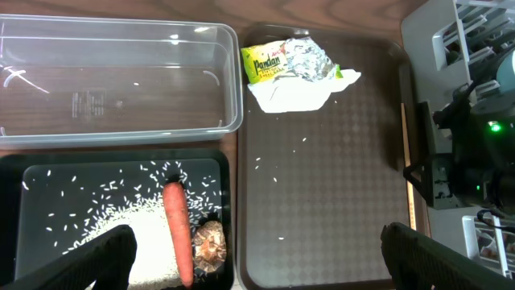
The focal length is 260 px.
The gap between the jaw tips and the black tray at (x=16, y=174) is about 37.5 centimeters.
The side offset from the fingertips to the carrot at (x=178, y=229) works out to 10.2 centimeters left.
Along the tool axis, the carrot at (x=178, y=229) sits beyond the tool tip by 17.7 centimeters.
